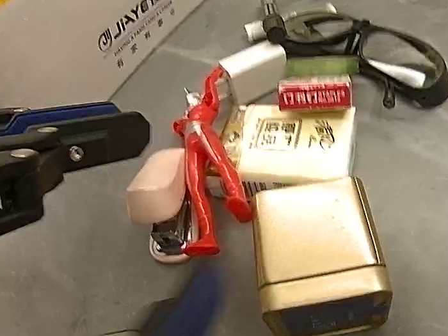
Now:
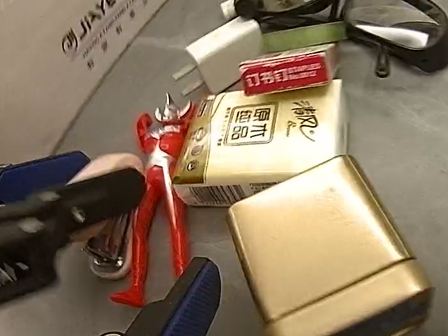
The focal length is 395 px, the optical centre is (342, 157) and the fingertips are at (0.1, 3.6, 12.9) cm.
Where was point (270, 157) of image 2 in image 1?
[293, 163]
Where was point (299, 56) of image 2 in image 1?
[328, 84]
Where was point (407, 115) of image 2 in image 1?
[405, 141]
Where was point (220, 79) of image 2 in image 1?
[247, 93]
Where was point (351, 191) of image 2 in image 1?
[350, 203]
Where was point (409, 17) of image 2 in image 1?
[412, 59]
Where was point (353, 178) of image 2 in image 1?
[355, 194]
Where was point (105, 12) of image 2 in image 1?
[138, 17]
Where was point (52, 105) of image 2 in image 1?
[84, 93]
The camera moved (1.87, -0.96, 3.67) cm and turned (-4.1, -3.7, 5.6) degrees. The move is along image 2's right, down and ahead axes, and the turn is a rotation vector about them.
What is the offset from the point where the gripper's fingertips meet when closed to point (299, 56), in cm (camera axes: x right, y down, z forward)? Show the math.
Match in image 1: (328, 84)
Lens distortion: small
Without the rotation = (328, 84) rotated by (4.1, 3.7, -5.6) degrees = (345, 55)
Disparity in x = 345 - 299 = 46 px
Pixels from centre = 345 - 342 = 3 px
Depth = (focal length * move right - pixels from centre * move ahead) / disparity = (395 * 1.87 - 3 * 3.67) / 46 = (738.65 - 11.01) / 46 = 727.64 / 46 = 15.8 cm
Right of the camera = (x - centre x) * depth / focal length = (299 - 342) * 15.8 / 395 = -1.7 cm
Down from the camera = (y - centre y) * depth / focal length = (56 - 157) * 15.8 / 395 = -4.0 cm
Offset = (right, down, depth) - fingertips = (-1.7, -4.0, 15.8) - (0.1, 3.6, 12.9) = (-1.8, -7.6, 2.9) cm
Is that point where the fingertips would close? no
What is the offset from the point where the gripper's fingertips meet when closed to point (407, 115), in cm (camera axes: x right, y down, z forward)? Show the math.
Match in image 1: (405, 141)
Lens distortion: small
Without the rotation = (405, 141) rotated by (4.1, 3.7, -5.6) degrees = (429, 105)
Disparity in x = 429 - 407 = 22 px
Pixels from centre = 429 - 342 = 87 px
Depth = (focal length * move right - pixels from centre * move ahead) / disparity = (395 * 1.87 - 87 * 3.67) / 22 = (738.65 - 319.29) / 22 = 419.36 / 22 = 19.1 cm
Right of the camera = (x - centre x) * depth / focal length = (407 - 342) * 19.1 / 395 = 3.1 cm
Down from the camera = (y - centre y) * depth / focal length = (115 - 157) * 19.1 / 395 = -2.0 cm
Offset = (right, down, depth) - fingertips = (3.1, -2.0, 19.1) - (0.1, 3.6, 12.9) = (3.0, -5.6, 6.2) cm
Is that point where the fingertips would close? no
